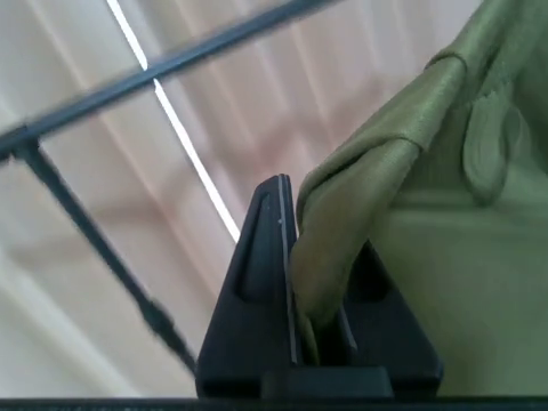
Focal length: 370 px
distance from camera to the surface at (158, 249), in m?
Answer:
about 0.767 m
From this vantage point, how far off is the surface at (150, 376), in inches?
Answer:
about 35.0 in
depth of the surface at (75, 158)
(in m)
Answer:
about 0.648 m
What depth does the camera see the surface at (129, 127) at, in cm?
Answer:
about 65.8 cm
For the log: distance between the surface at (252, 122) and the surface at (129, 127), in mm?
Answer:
about 222 mm
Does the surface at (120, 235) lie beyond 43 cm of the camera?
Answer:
yes
